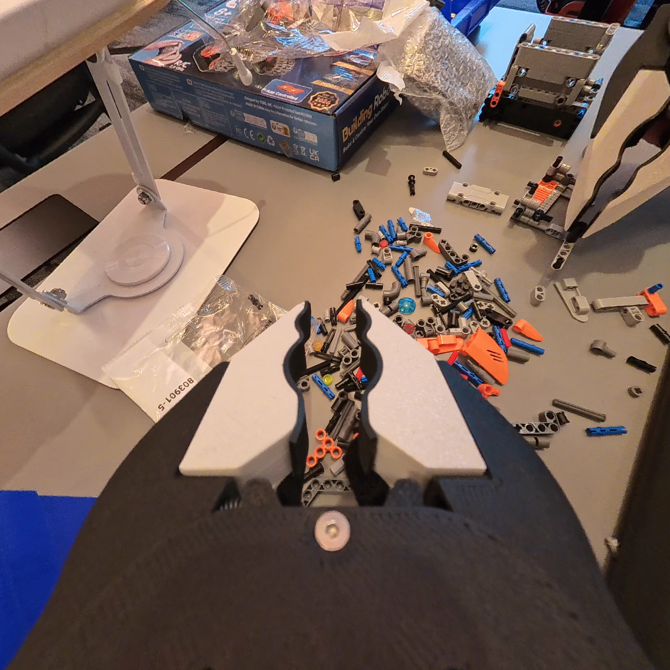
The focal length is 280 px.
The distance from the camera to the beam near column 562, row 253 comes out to 0.242 m.
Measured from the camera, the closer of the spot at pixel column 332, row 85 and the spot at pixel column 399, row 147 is the spot at pixel column 332, row 85.
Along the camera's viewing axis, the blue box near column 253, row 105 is 0.315 m out.
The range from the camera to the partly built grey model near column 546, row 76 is 0.290 m.
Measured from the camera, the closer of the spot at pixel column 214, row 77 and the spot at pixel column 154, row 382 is the spot at pixel column 154, row 382.
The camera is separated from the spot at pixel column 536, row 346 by 0.220 m.
